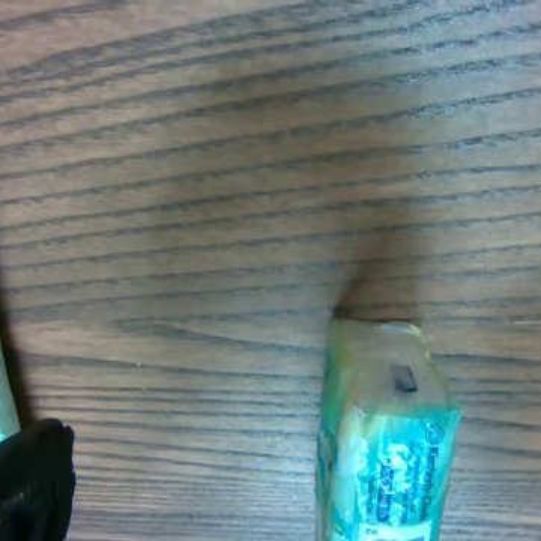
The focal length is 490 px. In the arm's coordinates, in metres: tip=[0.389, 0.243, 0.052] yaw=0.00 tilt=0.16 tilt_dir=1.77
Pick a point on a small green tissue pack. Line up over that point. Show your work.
Small green tissue pack: at (389, 408)
Where the gripper would land: (330, 441)
Error right in the image ~ 0.012 m
Error up in the image ~ 0.008 m
Image right, in the arm's axes = (cos(yaw), sin(yaw)) = (cos(0.00), sin(0.00)) = (1.000, 0.000)
Image up, in the arm's axes = (-sin(yaw), cos(yaw)) = (0.000, 1.000)
Move = error right * image right + error up * image up = 0.012 * (1.000, 0.000) + 0.008 * (0.000, 1.000) = (0.012, 0.008) m
Target = tip + move = (0.389, 0.243) + (0.012, 0.008) = (0.401, 0.251) m
Length of the move = sqrt(0.012**2 + 0.008**2) = 0.014 m
Lined up before moving (within 0.02 m)? 0.014 < 0.02, so yes
